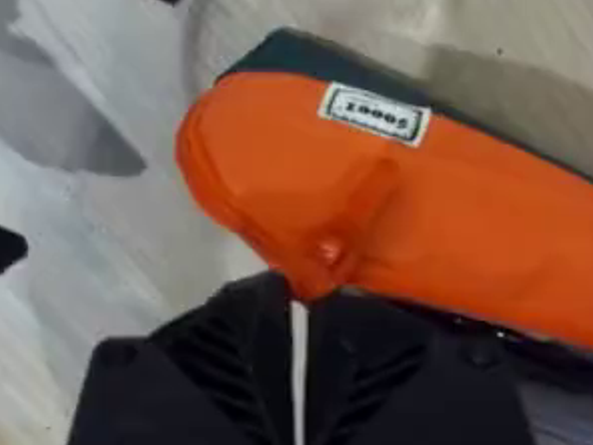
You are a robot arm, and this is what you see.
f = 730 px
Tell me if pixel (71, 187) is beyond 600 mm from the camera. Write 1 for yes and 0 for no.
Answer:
0
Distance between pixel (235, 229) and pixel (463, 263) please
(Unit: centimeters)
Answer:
It's about 7.2 cm.
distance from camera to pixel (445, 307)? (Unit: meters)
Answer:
Roughly 0.225 m.
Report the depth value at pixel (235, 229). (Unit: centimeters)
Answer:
Depth: 23.4 cm.
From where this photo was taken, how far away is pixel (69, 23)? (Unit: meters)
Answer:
The depth is 0.311 m.
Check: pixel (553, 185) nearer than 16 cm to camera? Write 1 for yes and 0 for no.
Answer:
0
